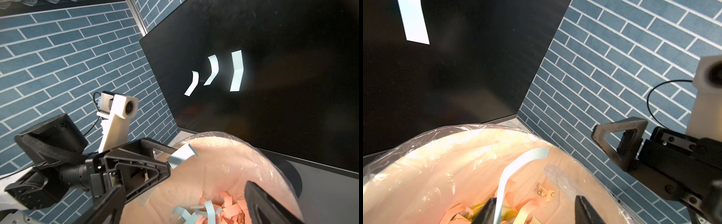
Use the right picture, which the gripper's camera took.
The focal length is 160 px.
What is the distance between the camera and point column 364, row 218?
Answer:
Estimated at 9.1 cm.
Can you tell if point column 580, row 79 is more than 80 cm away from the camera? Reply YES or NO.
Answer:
NO.
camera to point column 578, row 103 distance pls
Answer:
Around 66.1 cm.
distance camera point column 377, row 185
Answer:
9.7 cm.
